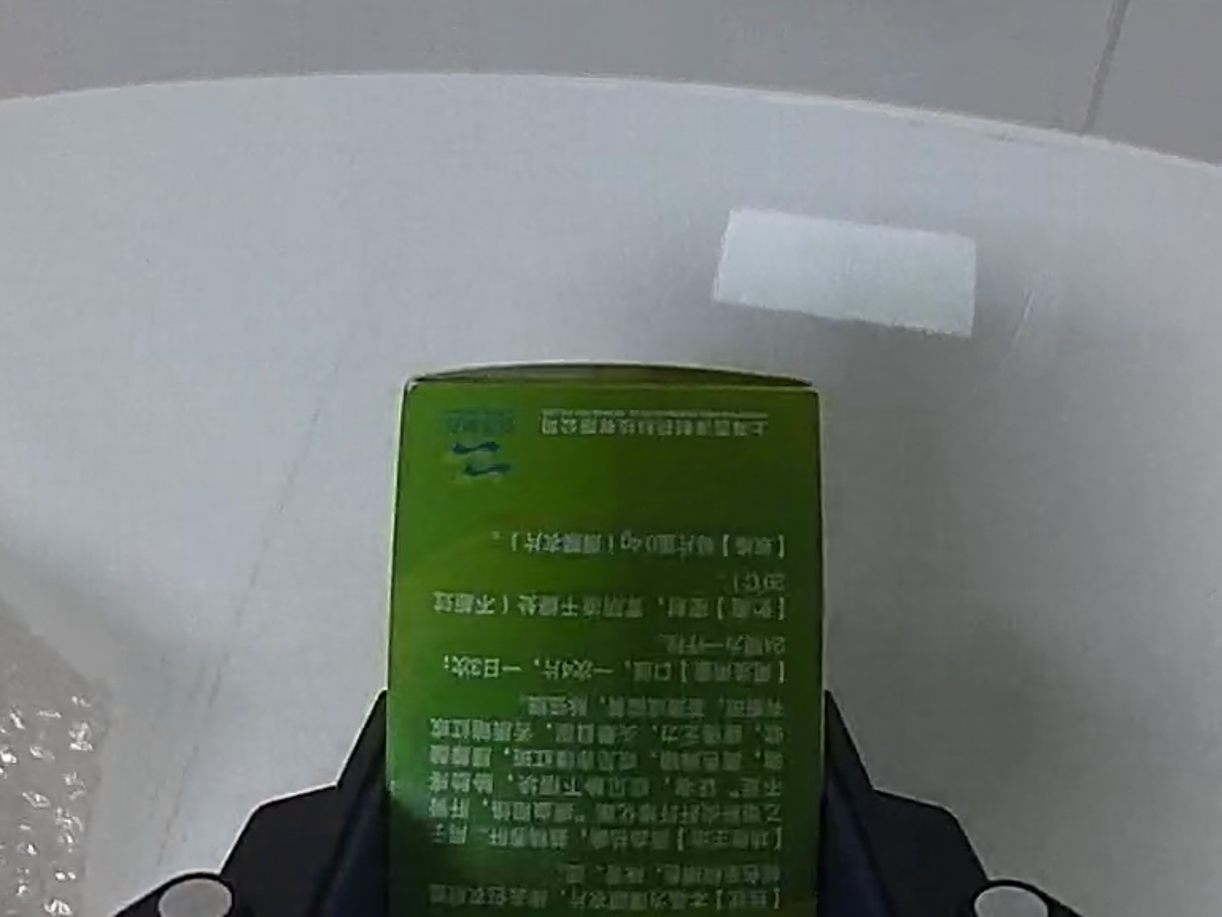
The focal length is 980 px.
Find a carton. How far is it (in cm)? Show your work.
Position in the image: (607, 652)
Endpoints: (385, 700), (823, 700)
Span in pixels = 823 − 385 = 438 px
True span ≈ 4.5 cm
Distance = focal length × true span / span in pixels = 980 × 4.5 / 438 = 10.1 cm
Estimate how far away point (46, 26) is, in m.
0.296
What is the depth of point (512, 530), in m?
0.099
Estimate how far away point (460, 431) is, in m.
0.101
